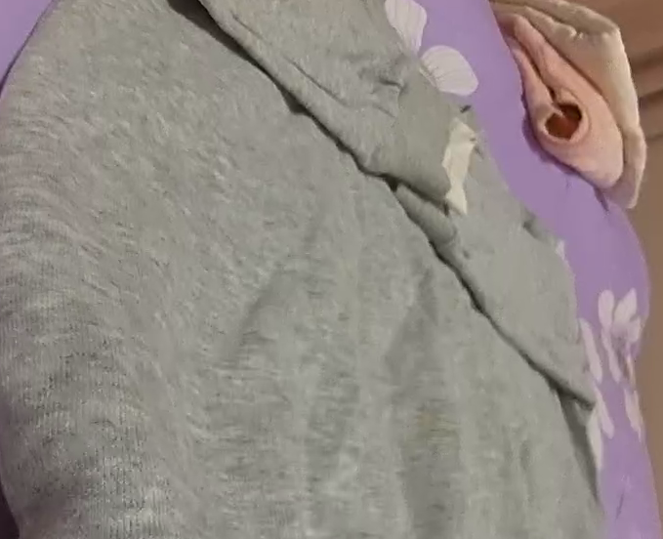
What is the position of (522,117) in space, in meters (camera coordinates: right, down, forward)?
(0.199, -0.169, 0.608)

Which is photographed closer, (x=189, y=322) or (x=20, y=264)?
(x=20, y=264)

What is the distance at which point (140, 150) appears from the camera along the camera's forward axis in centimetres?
15.0

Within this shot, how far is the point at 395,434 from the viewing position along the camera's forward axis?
0.190 m

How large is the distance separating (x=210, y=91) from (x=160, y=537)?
15.0 cm

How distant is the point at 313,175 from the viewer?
0.231m

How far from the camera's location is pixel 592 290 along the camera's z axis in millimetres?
741

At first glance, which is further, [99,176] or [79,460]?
[99,176]

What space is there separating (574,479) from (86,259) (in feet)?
1.137

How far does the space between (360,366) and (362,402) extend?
0.045ft

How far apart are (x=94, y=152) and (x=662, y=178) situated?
1.672 metres

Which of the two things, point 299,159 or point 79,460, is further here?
point 299,159

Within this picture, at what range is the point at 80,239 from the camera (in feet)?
0.375

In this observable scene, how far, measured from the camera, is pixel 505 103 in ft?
1.915

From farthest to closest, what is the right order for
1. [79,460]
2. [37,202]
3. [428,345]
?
[428,345], [37,202], [79,460]

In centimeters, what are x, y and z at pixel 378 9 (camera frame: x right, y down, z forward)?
(3.4, -19.4, 41.4)

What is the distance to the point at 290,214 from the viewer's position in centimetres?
20.1

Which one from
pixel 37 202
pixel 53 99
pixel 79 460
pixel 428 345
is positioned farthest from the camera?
pixel 428 345

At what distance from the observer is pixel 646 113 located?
149.6 centimetres

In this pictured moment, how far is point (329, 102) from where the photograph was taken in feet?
0.874

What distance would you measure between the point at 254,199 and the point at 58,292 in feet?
0.302

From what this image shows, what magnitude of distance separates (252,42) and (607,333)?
71.5 cm

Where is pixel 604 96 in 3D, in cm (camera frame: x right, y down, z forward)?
(31.0, -21.6, 63.2)
